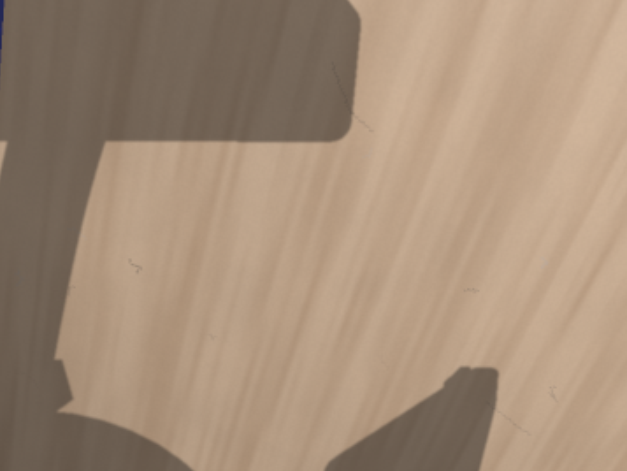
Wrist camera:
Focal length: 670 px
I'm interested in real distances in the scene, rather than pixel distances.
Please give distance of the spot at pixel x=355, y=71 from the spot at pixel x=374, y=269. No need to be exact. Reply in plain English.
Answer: They're about 5 centimeters apart.
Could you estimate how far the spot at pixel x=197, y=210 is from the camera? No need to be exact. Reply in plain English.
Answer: It's roughly 18 centimeters from the lens.
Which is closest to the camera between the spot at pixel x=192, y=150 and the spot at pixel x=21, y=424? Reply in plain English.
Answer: Should be the spot at pixel x=192, y=150.
